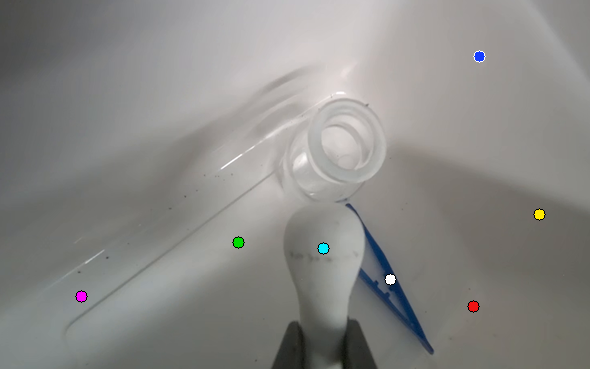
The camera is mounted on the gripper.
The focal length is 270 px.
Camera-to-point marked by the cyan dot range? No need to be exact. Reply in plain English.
About 0.08 m.
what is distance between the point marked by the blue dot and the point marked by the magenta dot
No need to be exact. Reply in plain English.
I get 0.23 m.
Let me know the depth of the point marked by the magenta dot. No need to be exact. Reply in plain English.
It's roughly 0.16 m from the lens.
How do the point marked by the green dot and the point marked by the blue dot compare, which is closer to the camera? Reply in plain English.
The point marked by the blue dot, by the look of it.
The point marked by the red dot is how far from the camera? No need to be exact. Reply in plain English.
It's 0.19 m away.
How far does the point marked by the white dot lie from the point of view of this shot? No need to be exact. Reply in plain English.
About 0.18 m.
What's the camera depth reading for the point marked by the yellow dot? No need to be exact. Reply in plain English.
About 0.13 m.
